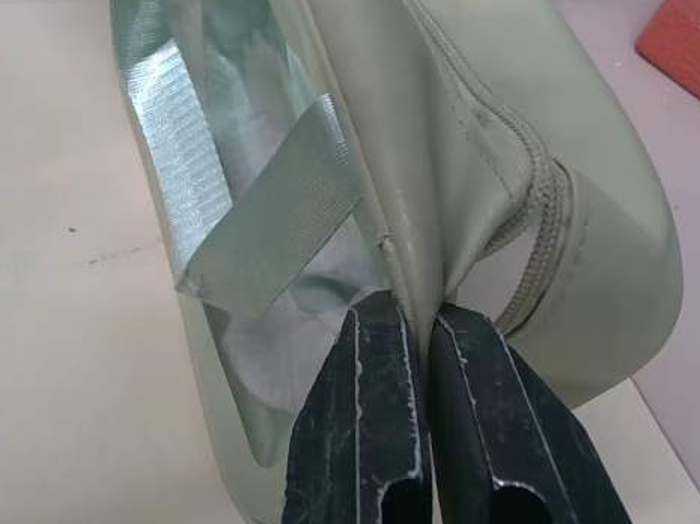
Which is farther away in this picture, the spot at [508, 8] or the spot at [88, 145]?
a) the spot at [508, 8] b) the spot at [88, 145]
b) the spot at [88, 145]
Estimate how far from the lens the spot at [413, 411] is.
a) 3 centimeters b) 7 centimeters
b) 7 centimeters
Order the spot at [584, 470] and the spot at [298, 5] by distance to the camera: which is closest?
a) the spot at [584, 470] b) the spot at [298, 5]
a) the spot at [584, 470]
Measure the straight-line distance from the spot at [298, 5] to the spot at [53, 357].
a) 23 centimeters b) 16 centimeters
b) 16 centimeters
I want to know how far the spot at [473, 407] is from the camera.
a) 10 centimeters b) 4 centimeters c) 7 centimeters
c) 7 centimeters
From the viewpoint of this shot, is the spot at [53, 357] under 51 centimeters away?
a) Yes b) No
a) Yes
